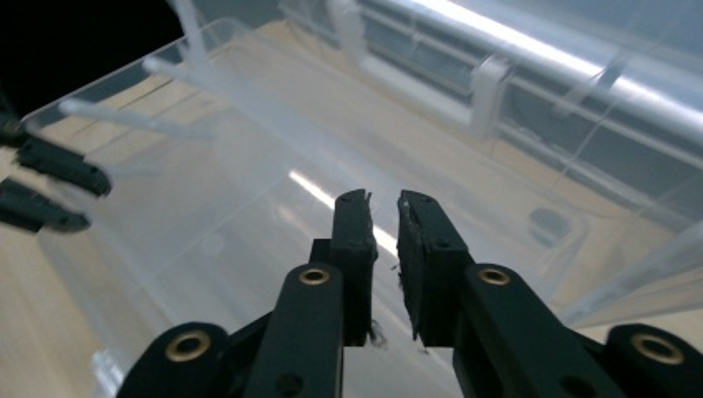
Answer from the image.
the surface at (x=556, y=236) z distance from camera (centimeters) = 36.9
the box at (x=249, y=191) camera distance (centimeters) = 40.2
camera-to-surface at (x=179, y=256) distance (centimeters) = 35.5
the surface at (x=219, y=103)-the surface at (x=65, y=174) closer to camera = surface at (x=65, y=174)
